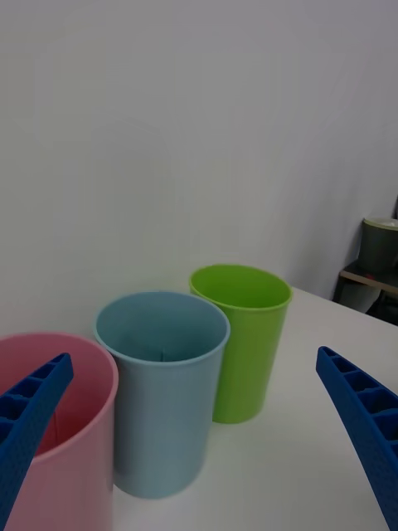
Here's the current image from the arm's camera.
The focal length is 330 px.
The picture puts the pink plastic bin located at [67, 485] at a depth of 25.5 cm.
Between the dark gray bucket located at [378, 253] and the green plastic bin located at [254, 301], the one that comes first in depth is the green plastic bin.
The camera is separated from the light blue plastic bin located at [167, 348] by 49.2 cm.
